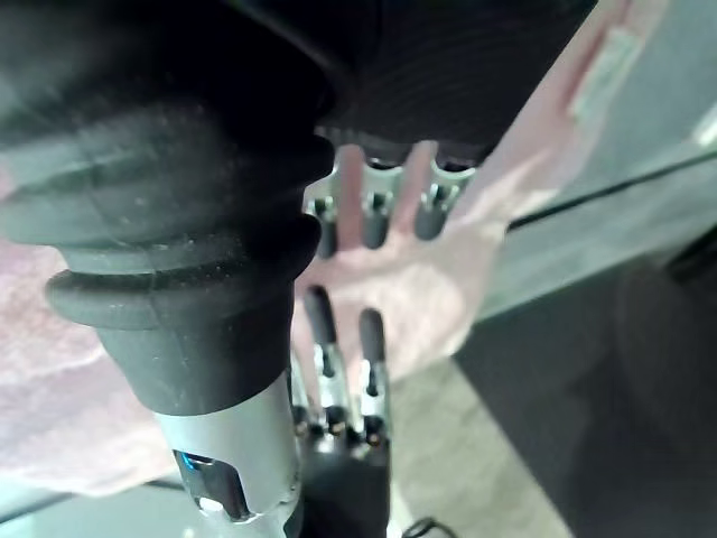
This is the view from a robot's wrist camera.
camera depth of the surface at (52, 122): 0.04 metres.
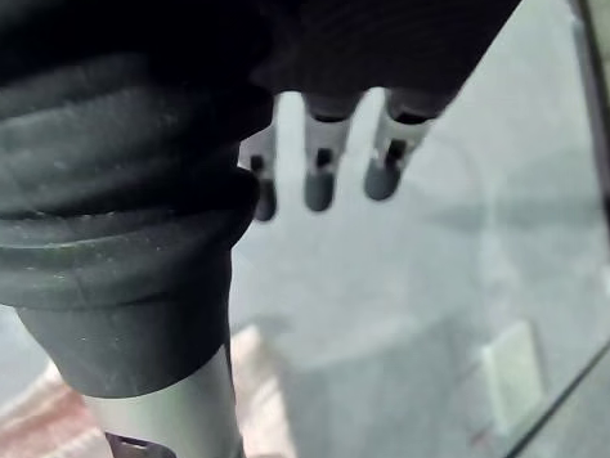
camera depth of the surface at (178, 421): 0.07 metres.
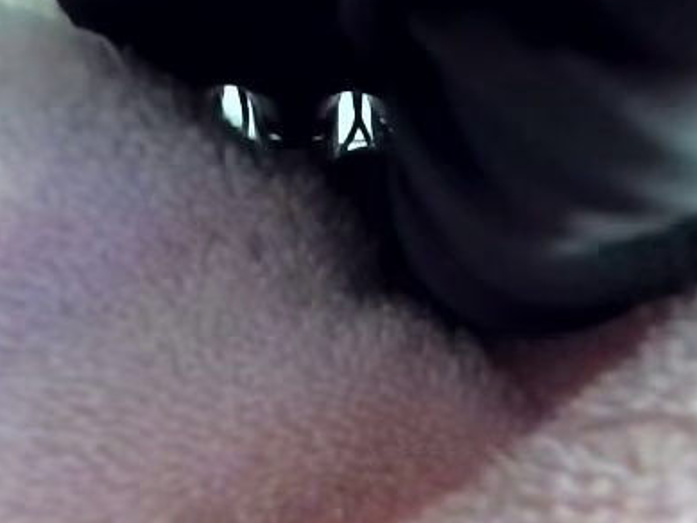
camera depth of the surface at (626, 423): 0.08 metres.
